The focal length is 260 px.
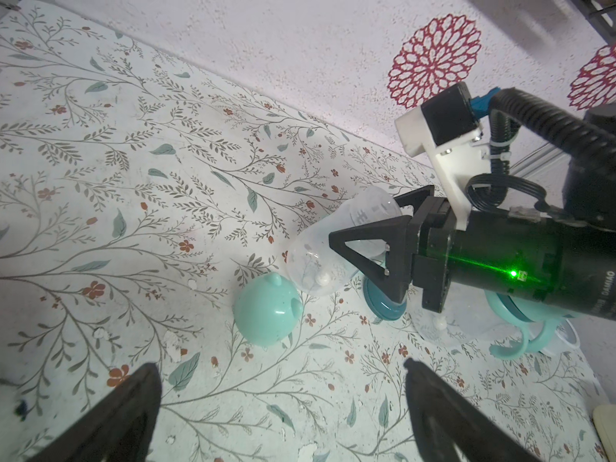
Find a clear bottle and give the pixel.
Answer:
(314, 259)

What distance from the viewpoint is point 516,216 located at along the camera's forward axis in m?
0.195

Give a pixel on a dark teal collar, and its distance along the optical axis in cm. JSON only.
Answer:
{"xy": [382, 308], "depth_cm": 35.8}

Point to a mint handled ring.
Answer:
[510, 353]

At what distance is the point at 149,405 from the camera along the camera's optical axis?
0.084 m

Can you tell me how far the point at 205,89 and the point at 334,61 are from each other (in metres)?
0.252

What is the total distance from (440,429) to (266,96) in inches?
20.34

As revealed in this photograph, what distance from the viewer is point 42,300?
0.643 feet

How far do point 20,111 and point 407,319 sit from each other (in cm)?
52.8

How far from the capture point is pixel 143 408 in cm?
8.1

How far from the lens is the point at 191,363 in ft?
0.752

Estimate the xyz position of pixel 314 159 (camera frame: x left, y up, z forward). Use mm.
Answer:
(-9, 120, 461)

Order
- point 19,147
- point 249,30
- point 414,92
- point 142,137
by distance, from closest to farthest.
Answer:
1. point 19,147
2. point 142,137
3. point 249,30
4. point 414,92

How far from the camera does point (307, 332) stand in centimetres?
30.0

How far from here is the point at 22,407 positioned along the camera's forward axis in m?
0.166

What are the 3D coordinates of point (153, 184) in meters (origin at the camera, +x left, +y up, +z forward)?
(0.181, 0.051, 0.290)

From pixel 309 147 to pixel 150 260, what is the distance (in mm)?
321

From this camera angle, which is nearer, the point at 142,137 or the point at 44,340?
the point at 44,340

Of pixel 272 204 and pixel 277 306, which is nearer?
pixel 277 306

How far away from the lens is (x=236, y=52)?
460mm
